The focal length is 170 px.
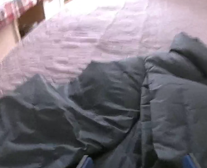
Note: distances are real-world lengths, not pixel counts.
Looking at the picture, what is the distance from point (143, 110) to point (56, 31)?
1.570 feet

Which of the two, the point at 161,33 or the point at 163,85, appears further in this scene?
the point at 161,33

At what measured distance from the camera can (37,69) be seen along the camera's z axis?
39.1 centimetres

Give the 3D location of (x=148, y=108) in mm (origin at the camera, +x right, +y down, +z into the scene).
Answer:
(51, 28, 186)

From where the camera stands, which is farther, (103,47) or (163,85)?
(103,47)

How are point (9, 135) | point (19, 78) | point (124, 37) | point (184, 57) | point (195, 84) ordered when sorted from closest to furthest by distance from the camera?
1. point (9, 135)
2. point (195, 84)
3. point (184, 57)
4. point (19, 78)
5. point (124, 37)

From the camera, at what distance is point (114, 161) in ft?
0.493

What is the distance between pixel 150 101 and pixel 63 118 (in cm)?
10.5

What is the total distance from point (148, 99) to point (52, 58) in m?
0.302

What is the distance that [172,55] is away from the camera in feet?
0.983

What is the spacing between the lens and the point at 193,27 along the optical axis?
523mm

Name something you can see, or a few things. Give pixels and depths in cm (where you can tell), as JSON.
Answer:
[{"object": "plaid cloth", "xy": [2, 11]}, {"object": "grey quilted bedspread", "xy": [126, 22], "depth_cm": 54.3}]

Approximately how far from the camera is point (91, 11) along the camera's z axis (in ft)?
2.196

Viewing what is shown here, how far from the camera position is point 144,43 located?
43.0cm

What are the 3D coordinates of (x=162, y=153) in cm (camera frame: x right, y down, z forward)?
(5.6, 6.7, 14.6)

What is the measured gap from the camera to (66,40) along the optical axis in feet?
1.584

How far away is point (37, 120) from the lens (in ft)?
0.629

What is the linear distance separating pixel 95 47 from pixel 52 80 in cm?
14.2
